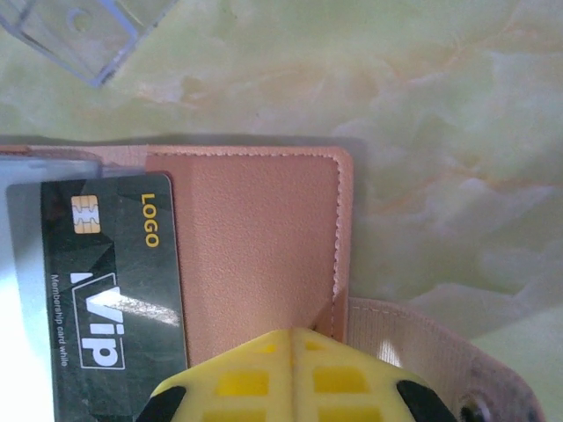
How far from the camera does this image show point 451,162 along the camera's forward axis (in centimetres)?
8.9

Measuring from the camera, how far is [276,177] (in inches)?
3.77

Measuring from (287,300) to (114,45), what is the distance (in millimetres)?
95

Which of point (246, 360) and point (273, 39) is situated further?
point (273, 39)

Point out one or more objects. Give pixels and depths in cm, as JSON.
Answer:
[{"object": "black card", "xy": [106, 272], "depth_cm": 10.3}]

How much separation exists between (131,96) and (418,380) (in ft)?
0.355

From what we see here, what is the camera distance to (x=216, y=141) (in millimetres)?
102

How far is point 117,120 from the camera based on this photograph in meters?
0.108

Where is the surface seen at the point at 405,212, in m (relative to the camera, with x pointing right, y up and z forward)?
(0.033, 0.000, 0.093)

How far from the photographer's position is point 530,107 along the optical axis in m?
0.085

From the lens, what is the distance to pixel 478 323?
91mm

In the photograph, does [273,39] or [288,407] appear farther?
[273,39]

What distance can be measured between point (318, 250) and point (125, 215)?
5.7 cm

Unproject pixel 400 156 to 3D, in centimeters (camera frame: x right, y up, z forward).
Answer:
(3.1, 1.5, 9.2)

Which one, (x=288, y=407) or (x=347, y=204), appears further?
(x=347, y=204)

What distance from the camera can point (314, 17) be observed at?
9.4cm

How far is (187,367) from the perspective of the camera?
10.3 centimetres
